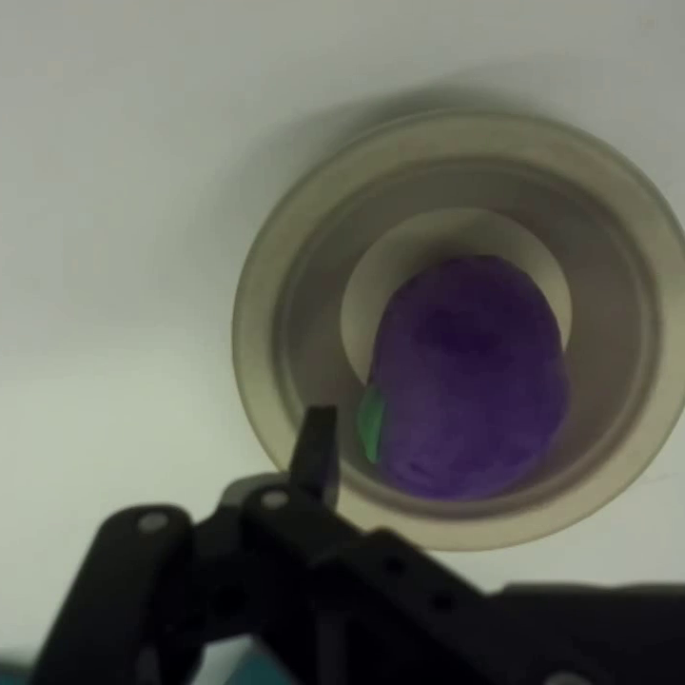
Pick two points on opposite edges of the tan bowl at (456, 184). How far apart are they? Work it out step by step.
True size ≈ 15.5 cm
Edges: (467, 112), (467, 549)
Size in the image = 549 − 112 = 437 px
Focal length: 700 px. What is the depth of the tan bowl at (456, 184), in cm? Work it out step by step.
Distance = focal length × true size / size in the image = 700 × 15.5 / 437 = 24.8 cm
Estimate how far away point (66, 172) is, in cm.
25.0
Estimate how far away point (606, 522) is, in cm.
30.8
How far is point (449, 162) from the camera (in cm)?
23.8
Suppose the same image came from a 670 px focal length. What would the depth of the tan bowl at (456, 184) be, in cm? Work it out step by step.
Distance = focal length × true size / size in the image = 670 × 15.5 / 437 = 23.8 cm
